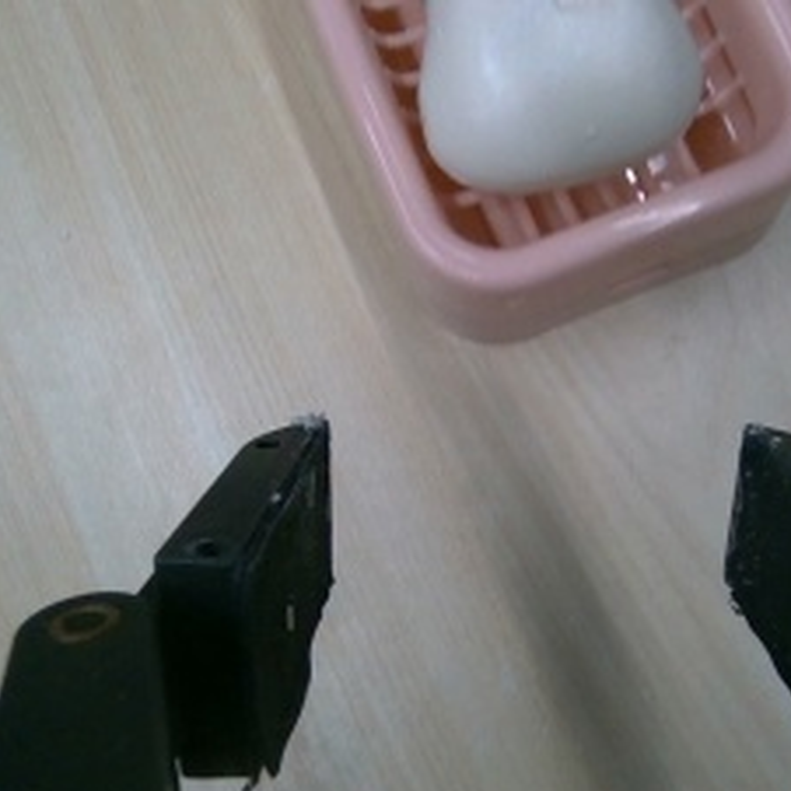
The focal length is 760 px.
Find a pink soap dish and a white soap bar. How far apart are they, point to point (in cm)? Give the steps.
Pink soap dish: at (526, 260), depth ~ 13.5 cm
White soap bar: at (558, 96), depth ~ 12.7 cm
Gap across the image ~ 2.6 cm
Depth gap = 13.5 - 12.7 = 0.8 cm
Distance = sqrt(gap across the image**2 + depth gap**2) = sqrt(2.6**2 + 0.8**2) = 2.7 cm
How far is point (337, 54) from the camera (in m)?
0.145
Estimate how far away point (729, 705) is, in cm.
15.5
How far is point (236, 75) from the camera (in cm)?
18.1
